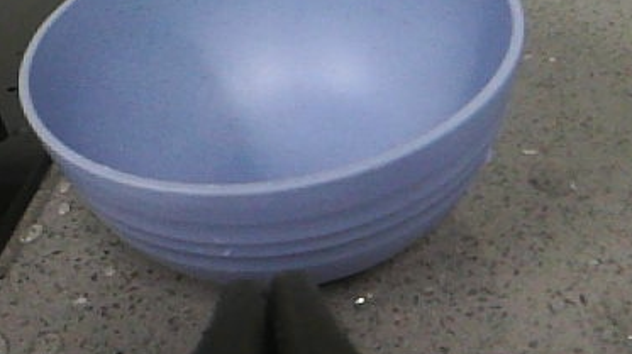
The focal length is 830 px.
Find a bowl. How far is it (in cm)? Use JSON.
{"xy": [278, 105], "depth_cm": 31.7}
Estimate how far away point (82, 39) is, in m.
0.274
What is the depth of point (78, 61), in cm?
26.9
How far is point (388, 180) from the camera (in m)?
0.193
